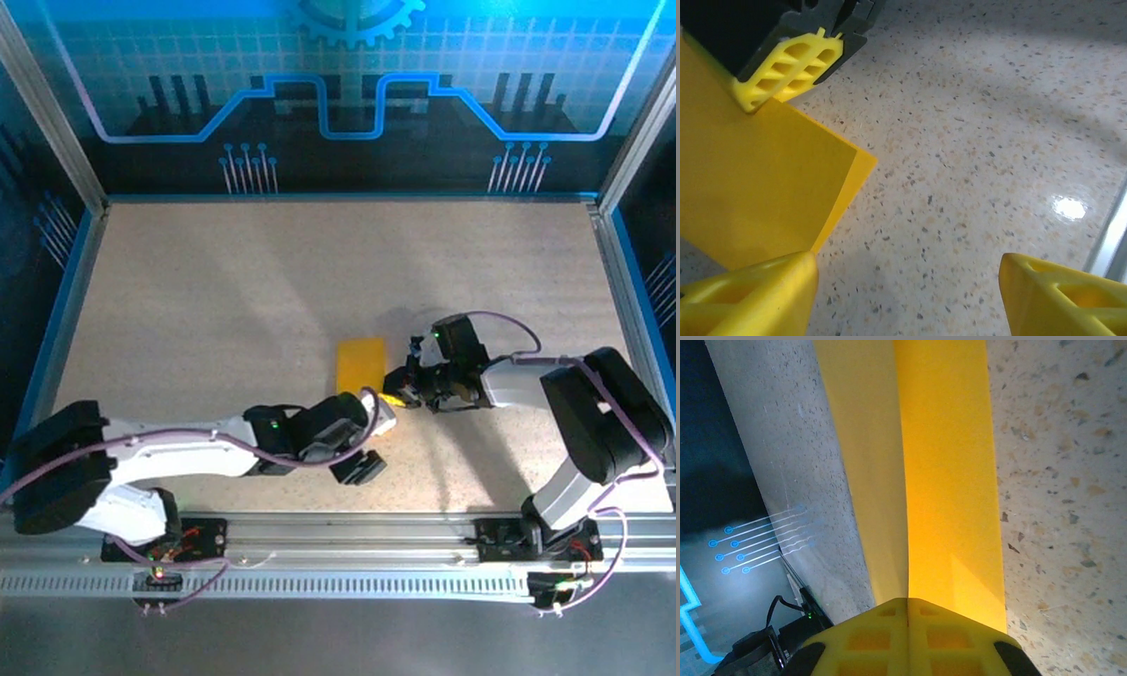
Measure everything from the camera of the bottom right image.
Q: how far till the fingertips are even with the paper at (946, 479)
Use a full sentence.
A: The remaining forward travel before the fingers are even with the paper at (946, 479) is 23 mm.
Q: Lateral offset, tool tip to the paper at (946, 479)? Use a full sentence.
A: The arm's lateral step to align the jaws with the paper at (946, 479) is 13 mm right.
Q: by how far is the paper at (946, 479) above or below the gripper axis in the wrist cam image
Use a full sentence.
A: In the end effector frame, the vertical misalignment between the approach axis and the paper at (946, 479) is 39 mm up.
